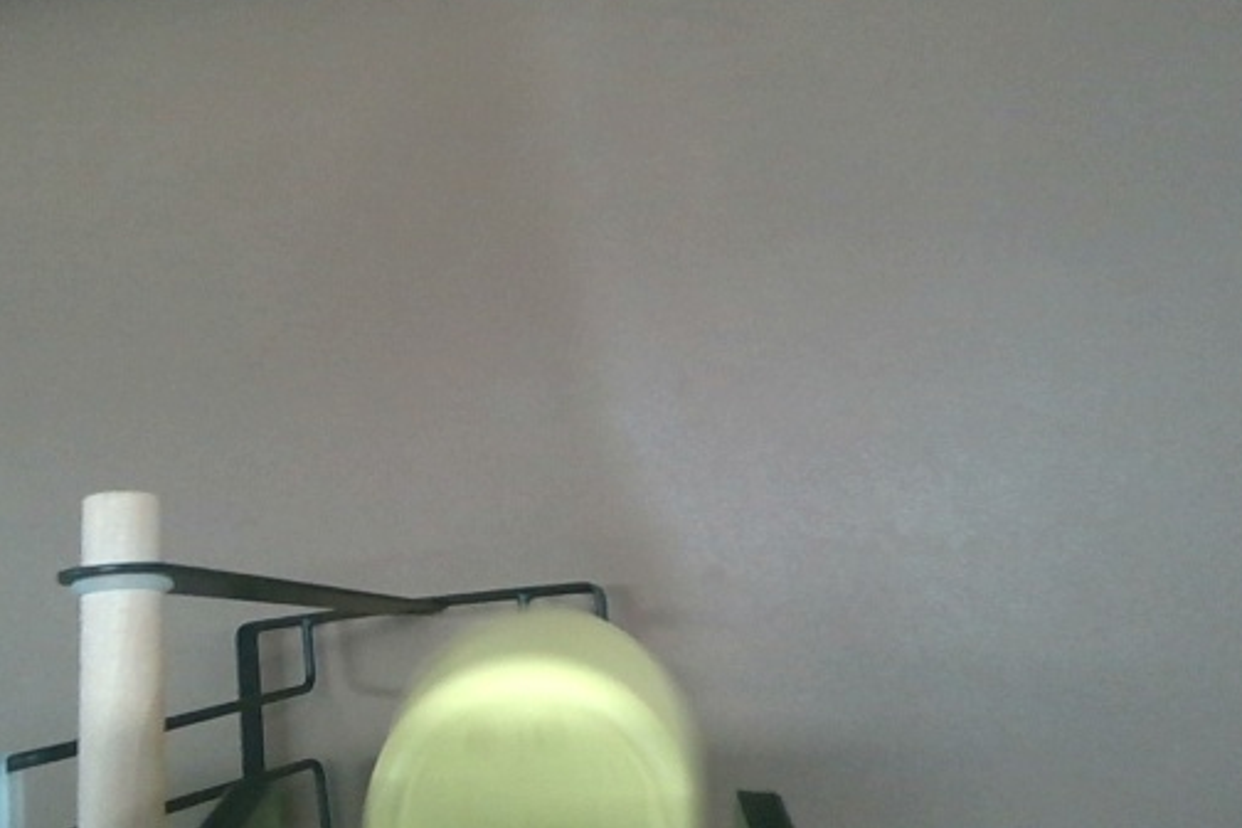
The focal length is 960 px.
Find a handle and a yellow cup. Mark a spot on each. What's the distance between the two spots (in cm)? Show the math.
Handle: pixel (117, 671), depth ~ 16.2 cm
Yellow cup: pixel (528, 821), depth ~ 16.1 cm
Difference in the image plane ~ 7.5 cm
Depth difference = 16.2 - 16.1 = 0.1 cm
Total distance = sqrt(difference in the image plane**2 + depth difference**2) = sqrt(7.5**2 + 0.1**2) = 7.5 cm
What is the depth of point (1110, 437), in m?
0.308
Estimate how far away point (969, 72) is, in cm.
33.7
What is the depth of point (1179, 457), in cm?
30.3
